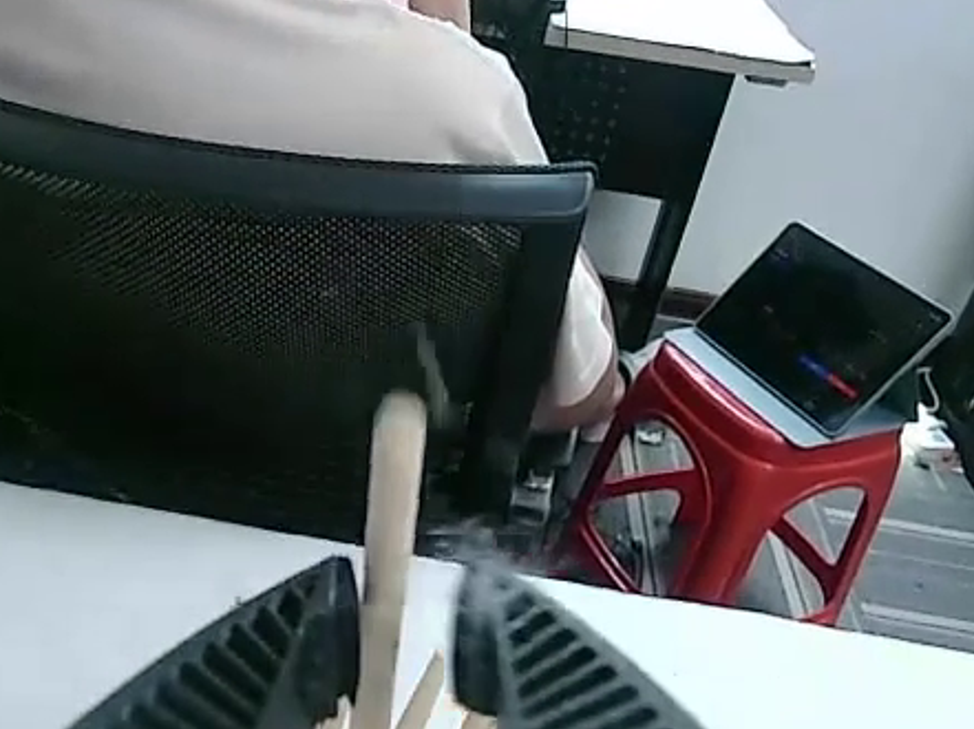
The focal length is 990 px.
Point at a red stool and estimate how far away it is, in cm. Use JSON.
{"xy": [740, 489], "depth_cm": 124.4}
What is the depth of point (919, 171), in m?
2.111
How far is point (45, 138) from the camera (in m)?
0.483
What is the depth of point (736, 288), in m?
1.366
